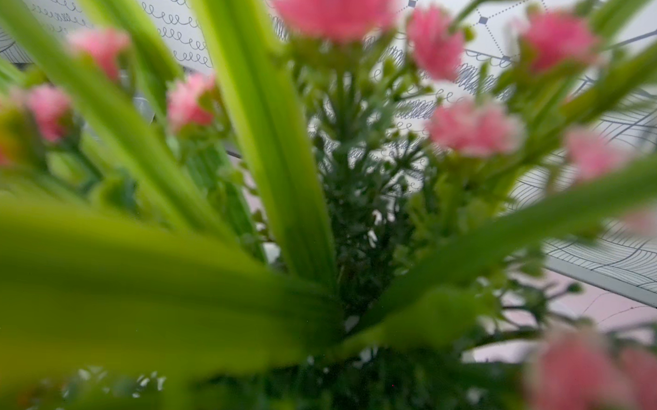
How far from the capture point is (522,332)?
0.054 meters

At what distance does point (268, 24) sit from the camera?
0.052m

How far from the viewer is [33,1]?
52.3 centimetres

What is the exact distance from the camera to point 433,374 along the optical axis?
0.059 m

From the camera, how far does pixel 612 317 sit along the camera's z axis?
449 mm

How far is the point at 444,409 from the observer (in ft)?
0.204

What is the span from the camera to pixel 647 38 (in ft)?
0.869

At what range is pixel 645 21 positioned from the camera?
25.8 cm

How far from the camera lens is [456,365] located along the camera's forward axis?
0.185 ft
